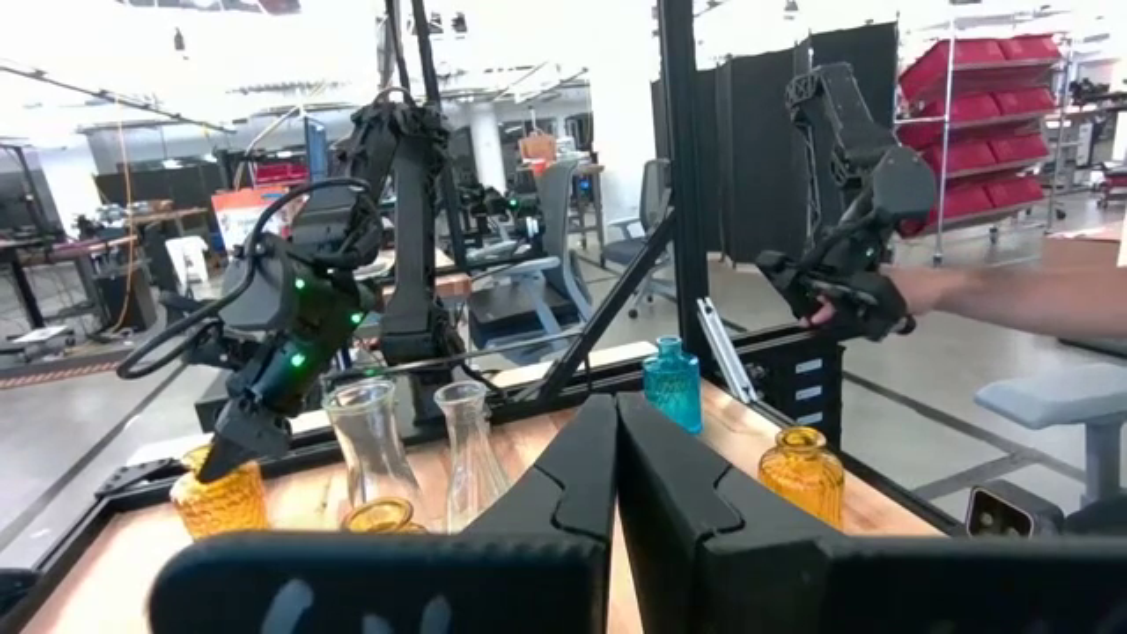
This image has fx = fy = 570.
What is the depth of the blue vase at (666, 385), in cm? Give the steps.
Actual size ≈ 6.0 cm
Opposite edges: (645, 387), (698, 384)
Size in pixels = √((698 - 645)² + (387 - 384)²) = 53 px
Depth = focal length · actual size / size in pixels = 570 · 6.0 / 53 = 64.5 cm
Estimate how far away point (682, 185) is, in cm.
72.9
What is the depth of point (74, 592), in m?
0.51
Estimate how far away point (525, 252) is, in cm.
198.2
